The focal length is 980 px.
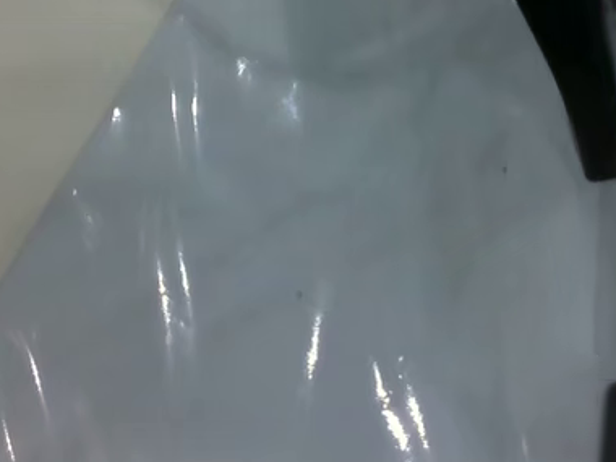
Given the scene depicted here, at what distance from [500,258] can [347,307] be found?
1.61 inches

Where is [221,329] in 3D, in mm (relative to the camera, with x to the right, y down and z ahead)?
(-23, 26, 262)

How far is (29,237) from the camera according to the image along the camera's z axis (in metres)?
0.28

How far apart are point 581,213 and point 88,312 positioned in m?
0.13

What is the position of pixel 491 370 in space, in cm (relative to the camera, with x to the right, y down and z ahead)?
(4.5, 3.4, 24.4)

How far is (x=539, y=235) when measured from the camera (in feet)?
0.81

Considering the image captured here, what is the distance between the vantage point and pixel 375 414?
0.25m

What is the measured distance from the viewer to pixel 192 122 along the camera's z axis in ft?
0.91

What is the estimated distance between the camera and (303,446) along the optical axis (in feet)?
0.82

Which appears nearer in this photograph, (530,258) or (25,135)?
(530,258)

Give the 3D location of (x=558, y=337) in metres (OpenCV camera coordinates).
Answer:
(0.061, 0.026, 0.242)

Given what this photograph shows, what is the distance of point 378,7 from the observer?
0.27 m

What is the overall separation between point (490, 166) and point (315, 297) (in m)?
0.06

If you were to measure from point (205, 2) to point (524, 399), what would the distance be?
14.1cm

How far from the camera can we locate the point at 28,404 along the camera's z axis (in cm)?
27.2

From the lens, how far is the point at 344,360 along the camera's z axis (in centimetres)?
25.3

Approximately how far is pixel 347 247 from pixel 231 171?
40mm

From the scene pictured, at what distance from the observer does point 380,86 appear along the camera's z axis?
10.42 inches

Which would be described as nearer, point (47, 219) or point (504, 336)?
point (504, 336)
